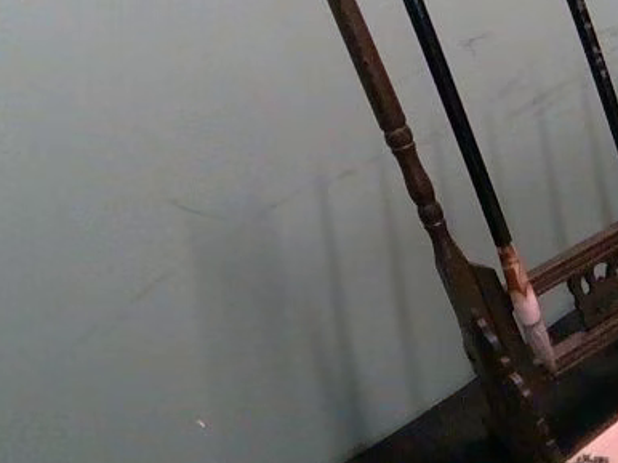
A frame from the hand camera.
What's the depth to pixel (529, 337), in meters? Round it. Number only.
0.29
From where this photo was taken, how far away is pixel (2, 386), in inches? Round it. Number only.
15
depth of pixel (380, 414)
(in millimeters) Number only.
417
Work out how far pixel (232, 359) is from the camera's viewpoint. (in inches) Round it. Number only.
16
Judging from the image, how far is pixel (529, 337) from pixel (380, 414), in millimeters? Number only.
157
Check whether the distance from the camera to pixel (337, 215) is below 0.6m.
Yes.
